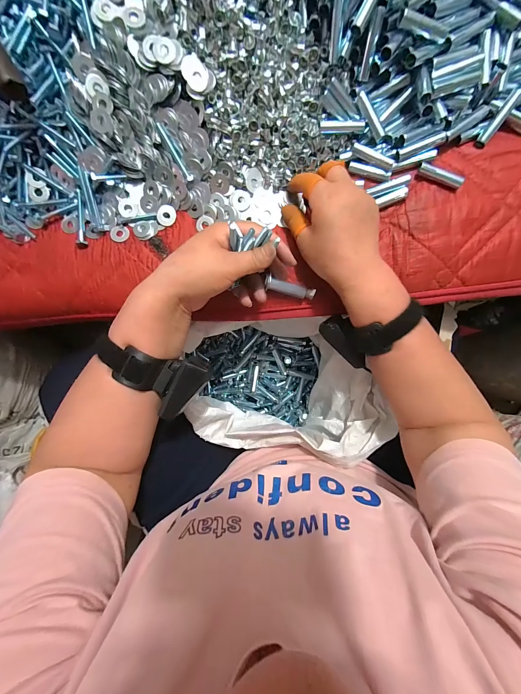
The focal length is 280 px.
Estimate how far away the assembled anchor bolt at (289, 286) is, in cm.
32.4
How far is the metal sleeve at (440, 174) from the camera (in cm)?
30.1
